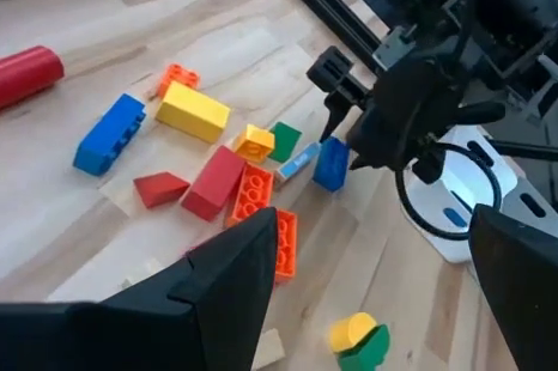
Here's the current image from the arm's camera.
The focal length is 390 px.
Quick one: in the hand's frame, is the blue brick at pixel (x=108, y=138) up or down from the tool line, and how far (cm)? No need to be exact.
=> down: 3cm
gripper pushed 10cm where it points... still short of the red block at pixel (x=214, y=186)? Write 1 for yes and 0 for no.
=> 1
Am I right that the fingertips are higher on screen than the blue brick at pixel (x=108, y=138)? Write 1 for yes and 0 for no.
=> 0
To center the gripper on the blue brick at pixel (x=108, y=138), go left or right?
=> left
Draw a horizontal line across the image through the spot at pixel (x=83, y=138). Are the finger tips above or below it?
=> below
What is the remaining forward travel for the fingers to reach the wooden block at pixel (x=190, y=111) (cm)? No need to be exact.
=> 26cm
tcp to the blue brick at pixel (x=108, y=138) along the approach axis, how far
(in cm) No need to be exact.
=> 19cm
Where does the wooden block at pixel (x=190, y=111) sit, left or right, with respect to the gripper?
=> left
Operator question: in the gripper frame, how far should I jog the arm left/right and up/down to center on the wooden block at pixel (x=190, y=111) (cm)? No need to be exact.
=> left: 15cm / down: 3cm
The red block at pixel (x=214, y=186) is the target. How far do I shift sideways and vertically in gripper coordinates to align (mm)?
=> left: 117mm / down: 82mm
